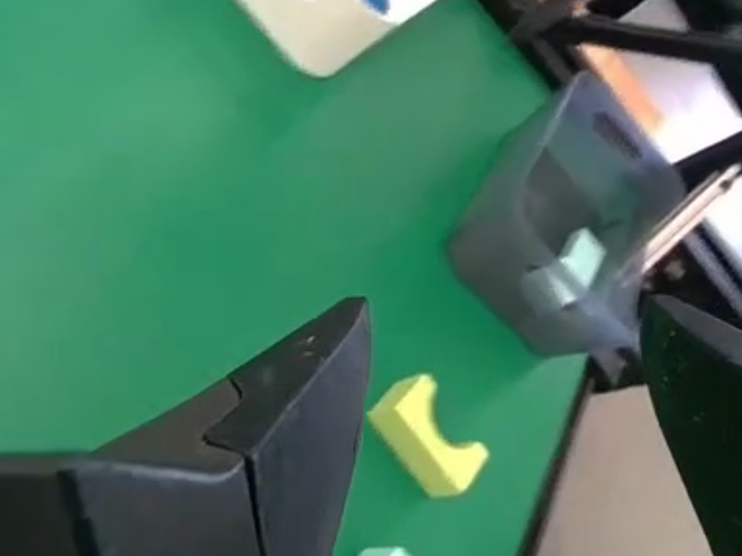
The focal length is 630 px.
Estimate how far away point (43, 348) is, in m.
0.26
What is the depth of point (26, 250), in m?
0.27
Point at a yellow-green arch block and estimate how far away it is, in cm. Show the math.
Location: (426, 437)
Edge pixels: (390, 386), (469, 486)
Apparent span = sqrt((469 - 390)^2 + (486 - 386)^2) = 127 px
True span ≈ 6.9 cm
Depth = focal length * true span / apparent span = 630 * 6.9 / 127 = 34.2 cm
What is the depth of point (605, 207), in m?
0.56
